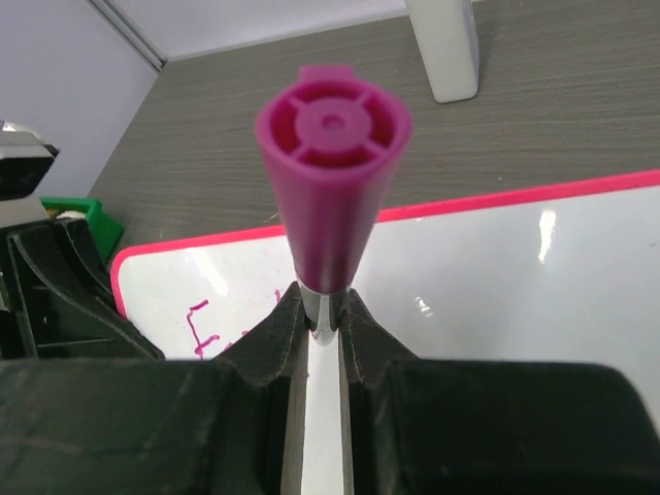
I'd like the distance from the camera to the spot at pixel (537, 253). Give it in inches. Round it. Answer in a sentence.
The camera is separated from the spot at pixel (537, 253) by 7 inches.
The spot at pixel (583, 178) closer than 10 inches to the lens? (yes/no)
no
How far away from the viewer does the spot at pixel (266, 371) sit (inches)? Round it. Answer in a sentence.
Seen from the camera, the spot at pixel (266, 371) lies at a depth of 3 inches.
how far between the spot at pixel (459, 114) and the spot at pixel (565, 442)
Give it in inches. Round it. Answer in a sentence.
The vector from the spot at pixel (459, 114) to the spot at pixel (565, 442) has a length of 17 inches.
please estimate depth for the spot at pixel (289, 70)
Give it in inches. Round it. Answer in a sentence.
In camera coordinates, the spot at pixel (289, 70) has a depth of 24 inches.
please estimate depth for the spot at pixel (325, 446)
Give it in inches. Round it. Answer in a sentence.
Judging by eye, the spot at pixel (325, 446) is 9 inches from the camera.
